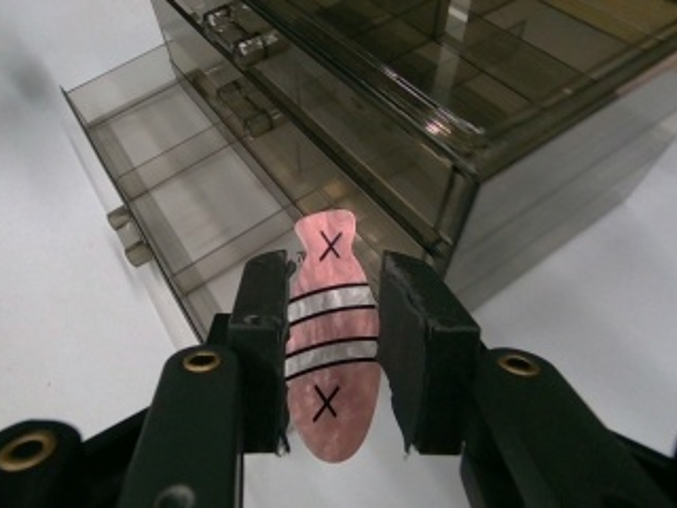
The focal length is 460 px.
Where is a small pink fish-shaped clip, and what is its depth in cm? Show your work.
Position in the image: (333, 371)
Edge pixels: (333, 210), (333, 462)
Size in the image = 462 − 210 = 252 px
Real size ≈ 5.1 cm
Distance from the camera = focal length × real size / size in the image = 460 × 5.1 / 252 = 9.3 cm
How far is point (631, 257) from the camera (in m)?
0.204
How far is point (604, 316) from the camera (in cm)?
19.1
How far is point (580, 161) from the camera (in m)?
0.138
